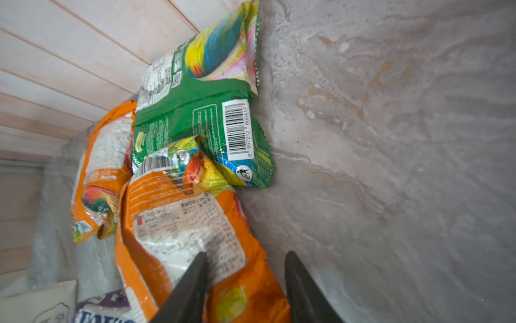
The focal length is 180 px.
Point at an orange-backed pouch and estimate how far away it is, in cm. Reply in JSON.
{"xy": [104, 165], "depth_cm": 20.3}
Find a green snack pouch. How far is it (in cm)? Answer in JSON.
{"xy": [199, 90], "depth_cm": 13.0}
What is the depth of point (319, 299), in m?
0.07
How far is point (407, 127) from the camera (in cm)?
8.6
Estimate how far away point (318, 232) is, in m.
0.10
